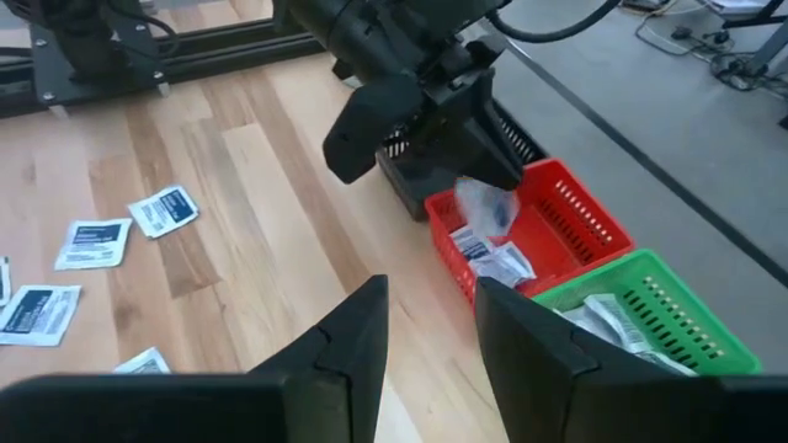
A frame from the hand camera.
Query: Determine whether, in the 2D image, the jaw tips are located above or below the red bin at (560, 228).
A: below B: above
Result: A: below
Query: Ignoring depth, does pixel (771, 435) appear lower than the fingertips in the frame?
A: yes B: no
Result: A: yes
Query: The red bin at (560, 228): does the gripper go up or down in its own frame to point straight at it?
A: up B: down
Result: B: down
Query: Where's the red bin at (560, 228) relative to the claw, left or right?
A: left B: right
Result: B: right
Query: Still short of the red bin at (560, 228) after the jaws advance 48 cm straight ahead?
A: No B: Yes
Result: A: No
